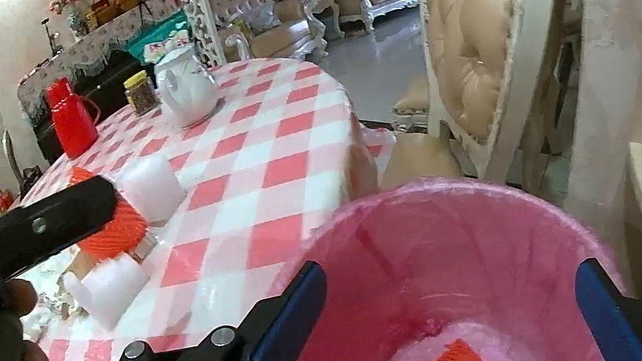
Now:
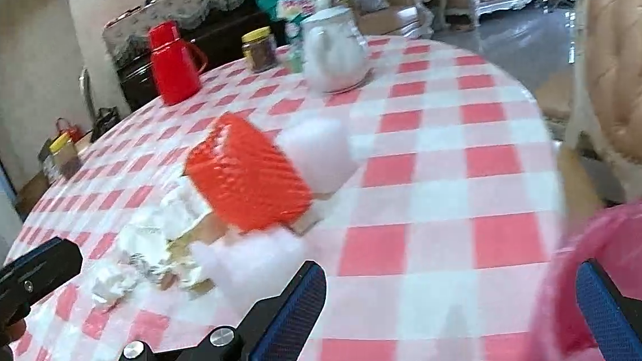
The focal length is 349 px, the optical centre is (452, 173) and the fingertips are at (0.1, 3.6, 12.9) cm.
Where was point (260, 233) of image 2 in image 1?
[111, 260]
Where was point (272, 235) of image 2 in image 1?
[118, 262]
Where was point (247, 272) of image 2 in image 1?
[100, 292]
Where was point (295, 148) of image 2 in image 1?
[129, 188]
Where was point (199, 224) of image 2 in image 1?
[75, 260]
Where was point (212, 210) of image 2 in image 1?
[80, 248]
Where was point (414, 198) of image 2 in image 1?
[219, 214]
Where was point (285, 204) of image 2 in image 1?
[125, 235]
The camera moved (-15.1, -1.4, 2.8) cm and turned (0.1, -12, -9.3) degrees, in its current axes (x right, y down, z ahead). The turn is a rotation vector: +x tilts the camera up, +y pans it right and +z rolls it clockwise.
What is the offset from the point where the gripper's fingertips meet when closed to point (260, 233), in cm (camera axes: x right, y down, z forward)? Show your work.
Match in image 1: (111, 260)
Lens distortion: too large to triangulate
Depth by eye ≈ 26.8 cm
Right of the camera ≈ -16.7 cm
Down from the camera ≈ 5.2 cm
Offset = (right, down, depth) − fingertips = (-16.7, 5.2, 26.8) − (0.1, 3.6, 12.9) = (-16.8, 1.6, 13.9) cm
Between the fingers? no
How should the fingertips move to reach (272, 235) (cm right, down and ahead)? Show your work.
Match in image 1: (118, 262)
Lens distortion: too large to triangulate
Depth by eye ≈ 26.5 cm
Right of the camera ≈ -15.3 cm
Down from the camera ≈ 5.3 cm
Offset = (right, down, depth) − fingertips = (-15.3, 5.3, 26.5) − (0.1, 3.6, 12.9) = (-15.4, 1.7, 13.6) cm
Between the fingers? no
